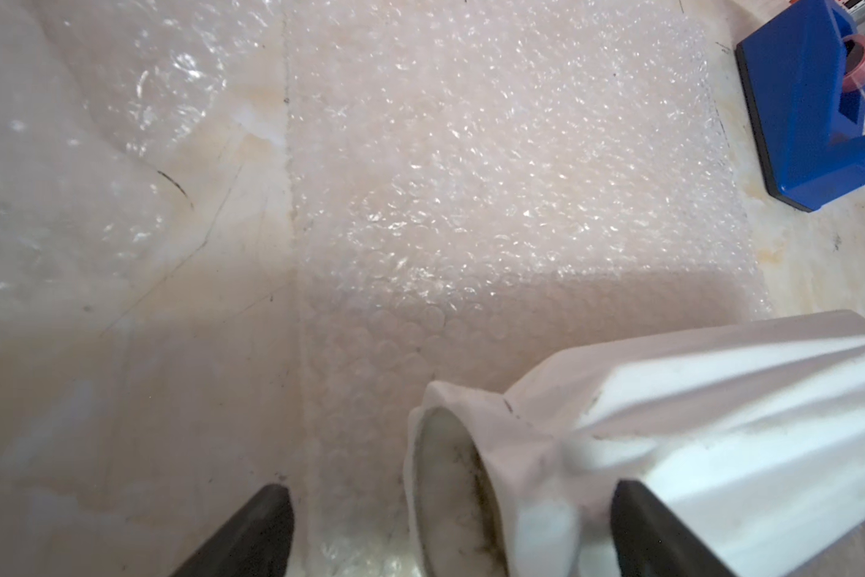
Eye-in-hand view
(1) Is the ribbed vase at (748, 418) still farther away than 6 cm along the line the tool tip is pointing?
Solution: no
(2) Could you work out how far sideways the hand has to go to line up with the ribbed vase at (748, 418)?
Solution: 9.0 cm right
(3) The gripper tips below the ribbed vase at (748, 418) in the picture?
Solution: yes
